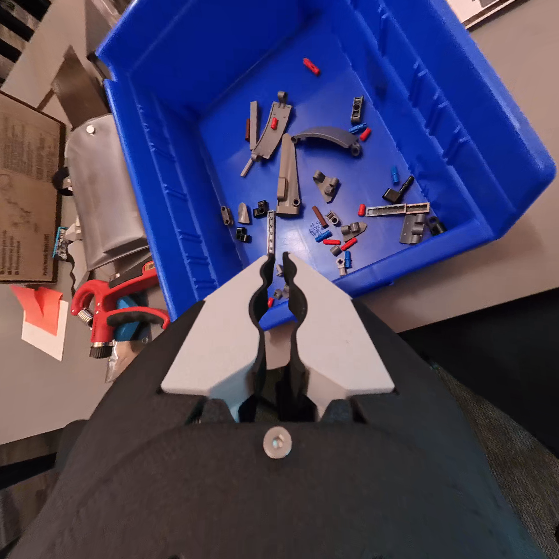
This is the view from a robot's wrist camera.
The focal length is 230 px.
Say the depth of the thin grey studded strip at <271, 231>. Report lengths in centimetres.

24.7 centimetres

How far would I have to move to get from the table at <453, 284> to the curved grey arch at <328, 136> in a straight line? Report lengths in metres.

0.163 metres

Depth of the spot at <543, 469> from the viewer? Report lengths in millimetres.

715 millimetres

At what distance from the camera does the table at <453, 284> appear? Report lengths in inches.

7.4 inches

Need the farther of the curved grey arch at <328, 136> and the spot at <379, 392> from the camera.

The curved grey arch at <328, 136>

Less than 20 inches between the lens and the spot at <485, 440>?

No

